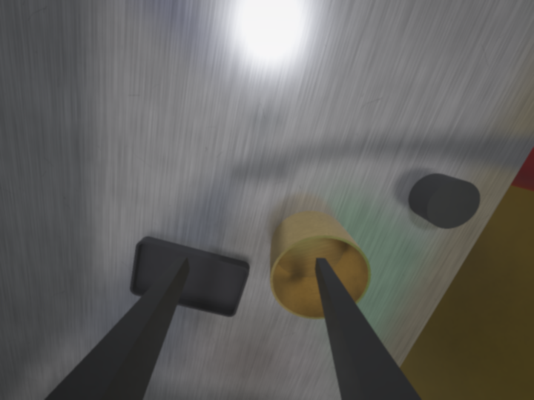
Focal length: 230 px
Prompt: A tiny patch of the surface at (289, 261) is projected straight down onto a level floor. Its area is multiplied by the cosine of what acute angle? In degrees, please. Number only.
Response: 0

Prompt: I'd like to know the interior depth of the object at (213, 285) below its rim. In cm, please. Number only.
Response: 0.8

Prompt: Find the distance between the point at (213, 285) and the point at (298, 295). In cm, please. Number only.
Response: 10.3

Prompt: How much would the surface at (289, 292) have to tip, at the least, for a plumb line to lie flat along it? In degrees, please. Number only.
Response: 1

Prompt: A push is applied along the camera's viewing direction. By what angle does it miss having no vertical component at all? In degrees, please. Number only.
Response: 71

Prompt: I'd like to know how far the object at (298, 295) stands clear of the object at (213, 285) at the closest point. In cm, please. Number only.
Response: 2.9

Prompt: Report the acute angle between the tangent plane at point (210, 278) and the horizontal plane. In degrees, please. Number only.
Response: 0

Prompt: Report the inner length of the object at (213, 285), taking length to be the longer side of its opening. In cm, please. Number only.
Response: 12.1

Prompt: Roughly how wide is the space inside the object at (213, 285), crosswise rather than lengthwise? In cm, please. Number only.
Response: 6.9

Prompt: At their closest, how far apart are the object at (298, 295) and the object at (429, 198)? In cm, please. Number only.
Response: 7.1

